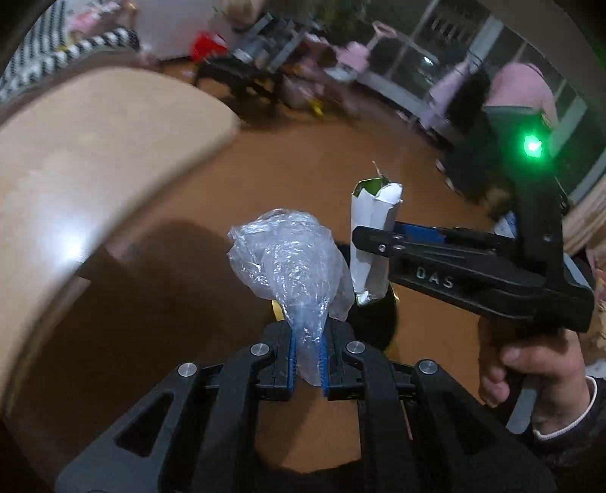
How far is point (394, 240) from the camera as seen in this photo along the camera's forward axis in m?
0.150

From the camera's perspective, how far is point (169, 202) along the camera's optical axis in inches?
25.98

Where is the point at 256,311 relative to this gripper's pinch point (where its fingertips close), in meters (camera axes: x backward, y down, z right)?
(-0.456, 0.137, -0.124)

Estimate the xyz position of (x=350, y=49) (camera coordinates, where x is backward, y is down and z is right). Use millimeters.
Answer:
(-1236, -1449, 342)

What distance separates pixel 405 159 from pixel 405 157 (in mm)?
30

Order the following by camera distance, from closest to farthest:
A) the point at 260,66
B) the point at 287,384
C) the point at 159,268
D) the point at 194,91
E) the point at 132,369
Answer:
the point at 287,384 → the point at 194,91 → the point at 132,369 → the point at 159,268 → the point at 260,66

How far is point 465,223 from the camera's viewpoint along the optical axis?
140.3 centimetres

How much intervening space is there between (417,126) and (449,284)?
3.098 metres

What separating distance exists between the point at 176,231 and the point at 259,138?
2.113 ft

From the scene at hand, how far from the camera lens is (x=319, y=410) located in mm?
493

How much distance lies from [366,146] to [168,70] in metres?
1.732

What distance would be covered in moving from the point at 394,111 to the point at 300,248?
10.379ft

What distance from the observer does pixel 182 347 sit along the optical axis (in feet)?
1.521

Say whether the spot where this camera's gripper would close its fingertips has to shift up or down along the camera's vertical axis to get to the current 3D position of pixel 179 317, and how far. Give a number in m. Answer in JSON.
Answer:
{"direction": "down", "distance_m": 0.142}

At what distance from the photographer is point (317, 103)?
1419mm

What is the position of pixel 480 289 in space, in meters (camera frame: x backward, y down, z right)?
(-0.087, 0.021, 0.085)

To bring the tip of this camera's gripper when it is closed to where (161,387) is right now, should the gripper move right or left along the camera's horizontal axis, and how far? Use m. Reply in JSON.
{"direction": "left", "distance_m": 0.045}

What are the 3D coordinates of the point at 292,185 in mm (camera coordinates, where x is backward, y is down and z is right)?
(-904, -240, -44)

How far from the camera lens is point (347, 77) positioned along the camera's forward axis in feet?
4.472

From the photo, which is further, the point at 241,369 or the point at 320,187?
the point at 320,187

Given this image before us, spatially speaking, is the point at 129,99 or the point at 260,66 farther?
the point at 260,66

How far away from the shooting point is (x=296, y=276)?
12.4 centimetres

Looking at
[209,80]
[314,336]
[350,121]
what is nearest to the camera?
[314,336]

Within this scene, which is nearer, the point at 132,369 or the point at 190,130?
the point at 190,130

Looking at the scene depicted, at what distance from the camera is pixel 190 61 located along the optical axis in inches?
58.26

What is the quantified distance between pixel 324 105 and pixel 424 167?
3.121 feet

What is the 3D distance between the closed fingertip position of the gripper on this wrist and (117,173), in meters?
0.189
